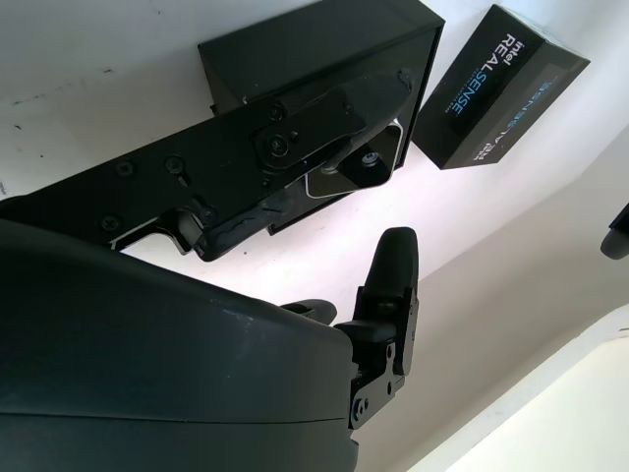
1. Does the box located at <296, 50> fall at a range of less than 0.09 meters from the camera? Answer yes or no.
No
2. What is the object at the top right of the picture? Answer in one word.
Box
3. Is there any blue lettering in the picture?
Yes, there is some blue lettering.
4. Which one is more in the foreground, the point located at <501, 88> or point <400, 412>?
The point located at <501, 88>
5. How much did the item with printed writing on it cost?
Can't tell from the photo.
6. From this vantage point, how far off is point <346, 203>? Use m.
Around 0.300 meters
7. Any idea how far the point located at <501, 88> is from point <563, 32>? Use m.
Around 0.122 meters
